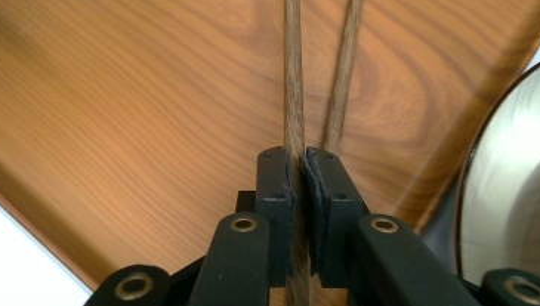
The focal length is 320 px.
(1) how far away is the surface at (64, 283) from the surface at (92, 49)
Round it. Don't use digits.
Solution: Ten centimetres.
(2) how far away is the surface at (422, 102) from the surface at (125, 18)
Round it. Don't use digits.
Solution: Fourteen centimetres.
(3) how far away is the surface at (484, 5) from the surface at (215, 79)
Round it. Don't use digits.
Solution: Thirteen centimetres.
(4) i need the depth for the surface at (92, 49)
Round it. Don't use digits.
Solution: Fourteen centimetres.
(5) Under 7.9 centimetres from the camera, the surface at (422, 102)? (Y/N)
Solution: N.
